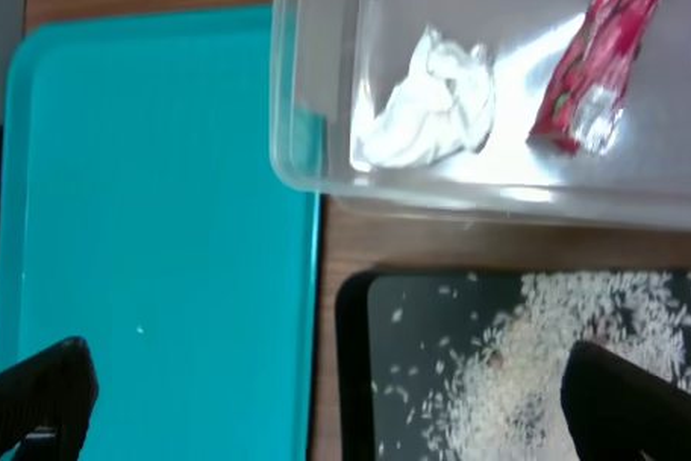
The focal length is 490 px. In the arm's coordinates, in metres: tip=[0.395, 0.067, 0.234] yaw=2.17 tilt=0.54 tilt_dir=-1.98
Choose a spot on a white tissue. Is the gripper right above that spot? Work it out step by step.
White tissue: pixel (437, 119)
Spot straight below the gripper: (441, 247)
Gap right in the image: about 0.002 m
Gap up in the image: about 0.077 m
Image right, in the arm's axes = (cos(yaw), sin(yaw)) = (cos(2.17), sin(2.17)) = (-0.564, 0.826)
Image up, in the arm's axes = (-sin(yaw), cos(yaw)) = (-0.826, -0.564)
Move = gap right * image right + gap up * image up = 0.002 * (-0.564, 0.826) + 0.077 * (-0.826, -0.564) = (-0.065, -0.042) m
Target = tip + move = (0.395, 0.067) + (-0.065, -0.042) = (0.330, 0.025) m
Distance to move = sqrt((-0.065)^2 + (-0.042)^2) = 0.077 m
Lined up (within 0.02 m)? 0.077 >= 0.02, so no
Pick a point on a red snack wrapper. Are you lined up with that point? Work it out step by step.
Red snack wrapper: pixel (581, 105)
Spot straight below the gripper: (441, 247)
Gap right in the image: about 0.082 m
Gap up in the image: about 0.086 m
Image right, in the arm's axes = (cos(yaw), sin(yaw)) = (cos(2.17), sin(2.17)) = (-0.564, 0.826)
Image up, in the arm's axes = (-sin(yaw), cos(yaw)) = (-0.826, -0.564)
Move = gap right * image right + gap up * image up = 0.082 * (-0.564, 0.826) + 0.086 * (-0.826, -0.564) = (-0.117, 0.019) m
Target = tip + move = (0.395, 0.067) + (-0.117, 0.019) = (0.278, 0.086) m
Distance to move = sqrt((-0.117)^2 + 0.019^2) = 0.119 m
Lined up (within 0.02 m)? 0.119 >= 0.02, so no
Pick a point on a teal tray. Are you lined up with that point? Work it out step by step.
Teal tray: pixel (156, 261)
Spot straight below the gripper: (441, 247)
Gap right in the image: about -0.224 m
Gap up in the image: about -0.020 m
Image right, in the arm's axes = (cos(yaw), sin(yaw)) = (cos(2.17), sin(2.17)) = (-0.564, 0.826)
Image up, in the arm's axes = (-sin(yaw), cos(yaw)) = (-0.826, -0.564)
Move = gap right * image right + gap up * image up = -0.224 * (-0.564, 0.826) + (-0.020) * (-0.826, -0.564) = (0.143, -0.174) m
Target = tip + move = (0.395, 0.067) + (0.143, -0.174) = (0.538, -0.107) m
Distance to move = sqrt(0.143^2 + (-0.174)^2) = 0.225 m
Lined up (within 0.02 m)? 0.225 >= 0.02, so no
